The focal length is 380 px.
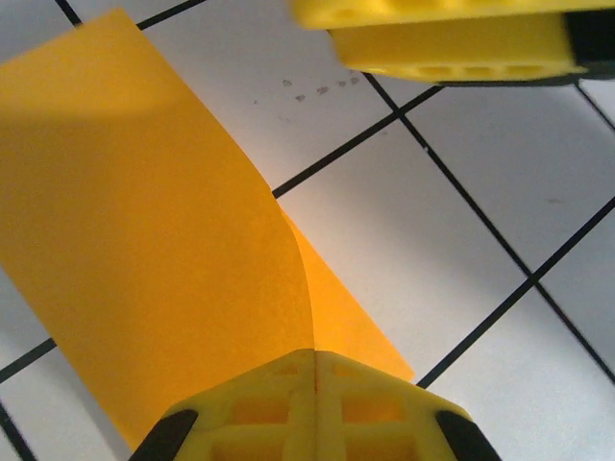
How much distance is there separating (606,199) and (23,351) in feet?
0.88

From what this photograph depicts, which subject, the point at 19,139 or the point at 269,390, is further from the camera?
the point at 19,139

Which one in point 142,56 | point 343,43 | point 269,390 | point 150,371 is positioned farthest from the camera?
point 142,56

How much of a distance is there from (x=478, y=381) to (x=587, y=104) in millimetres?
162

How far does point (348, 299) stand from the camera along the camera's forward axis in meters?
0.16

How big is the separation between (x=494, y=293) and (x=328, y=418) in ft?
0.44

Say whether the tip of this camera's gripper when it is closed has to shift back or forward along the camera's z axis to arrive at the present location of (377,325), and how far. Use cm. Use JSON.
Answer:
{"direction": "forward", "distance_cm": 6.4}

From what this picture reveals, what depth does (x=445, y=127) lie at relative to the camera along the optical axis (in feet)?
0.61

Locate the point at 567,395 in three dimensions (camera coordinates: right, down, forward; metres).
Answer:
(0.114, 0.071, 0.163)

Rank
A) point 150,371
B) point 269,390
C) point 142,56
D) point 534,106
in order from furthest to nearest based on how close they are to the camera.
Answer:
point 534,106 → point 142,56 → point 150,371 → point 269,390

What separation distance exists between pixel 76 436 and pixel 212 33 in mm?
175

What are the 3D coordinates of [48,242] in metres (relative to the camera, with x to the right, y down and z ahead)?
(-0.099, 0.004, 0.144)

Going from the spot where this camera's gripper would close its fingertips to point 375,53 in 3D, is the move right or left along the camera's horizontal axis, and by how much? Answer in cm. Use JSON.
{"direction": "right", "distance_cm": 1.8}

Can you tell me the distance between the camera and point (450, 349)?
16.0cm

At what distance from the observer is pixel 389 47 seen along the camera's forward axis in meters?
0.10

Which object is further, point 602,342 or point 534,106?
point 534,106

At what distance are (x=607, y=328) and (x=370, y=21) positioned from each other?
182 millimetres

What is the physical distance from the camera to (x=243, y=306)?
5.89 inches

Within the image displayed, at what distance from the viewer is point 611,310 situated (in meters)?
0.18

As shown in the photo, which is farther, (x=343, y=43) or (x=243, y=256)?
(x=243, y=256)

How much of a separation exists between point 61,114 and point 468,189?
18.3 centimetres

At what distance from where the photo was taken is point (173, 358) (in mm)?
142

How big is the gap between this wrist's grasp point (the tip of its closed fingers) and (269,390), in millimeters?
24

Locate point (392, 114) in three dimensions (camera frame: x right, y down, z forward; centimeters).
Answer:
(4.2, -5.7, 18.3)

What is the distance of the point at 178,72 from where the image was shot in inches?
6.68

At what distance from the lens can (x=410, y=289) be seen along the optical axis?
0.537ft

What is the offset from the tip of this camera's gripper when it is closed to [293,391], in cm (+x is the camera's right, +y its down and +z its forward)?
(-0.4, -0.4, -2.3)
